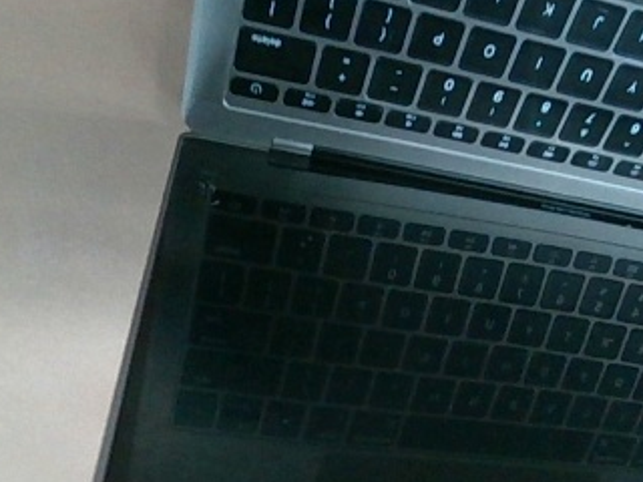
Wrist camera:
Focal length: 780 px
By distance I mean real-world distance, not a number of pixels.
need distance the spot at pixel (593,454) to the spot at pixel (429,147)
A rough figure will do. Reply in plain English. Somewhere around 14 centimetres.
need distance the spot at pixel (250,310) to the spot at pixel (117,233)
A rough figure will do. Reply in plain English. Somewhere around 12 centimetres.
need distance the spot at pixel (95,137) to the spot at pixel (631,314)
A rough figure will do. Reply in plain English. Somewhere around 20 centimetres.
